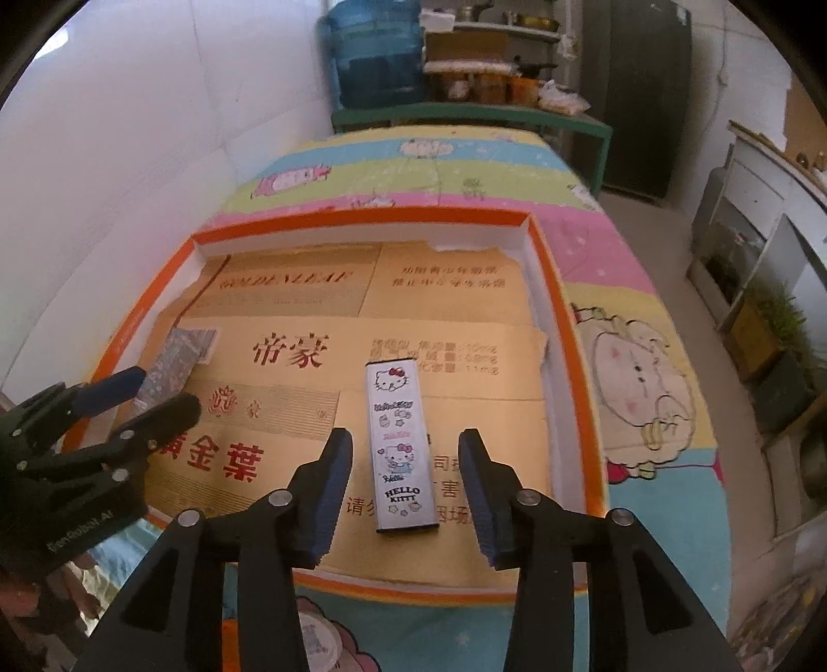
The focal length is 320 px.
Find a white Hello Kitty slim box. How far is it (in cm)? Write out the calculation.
Pixel: (400, 456)
Edges: (370, 447), (428, 442)
Span in the image = √((428 − 370)² + (447 − 442)²) = 58 px
Real span ≈ 2.4 cm
Depth = focal length × real span ÷ span in the image = 320 × 2.4 ÷ 58 = 13.2 cm
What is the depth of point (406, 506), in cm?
11.2
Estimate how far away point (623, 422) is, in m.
0.137
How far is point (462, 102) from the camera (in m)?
0.691
